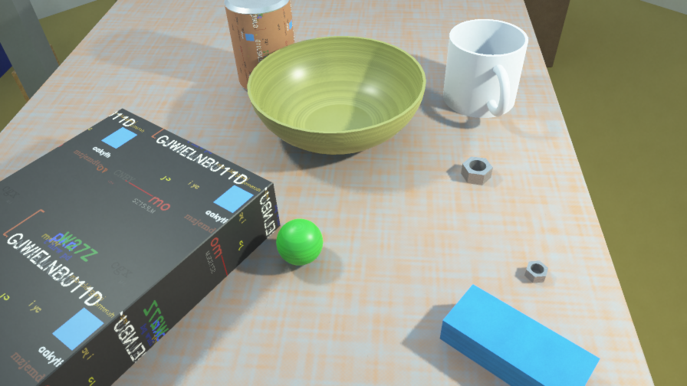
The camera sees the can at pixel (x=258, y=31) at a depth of 24 inches.
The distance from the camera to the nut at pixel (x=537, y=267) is 18 inches.
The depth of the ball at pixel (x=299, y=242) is 17 inches.
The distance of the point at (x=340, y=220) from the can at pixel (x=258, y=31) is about 10 inches.
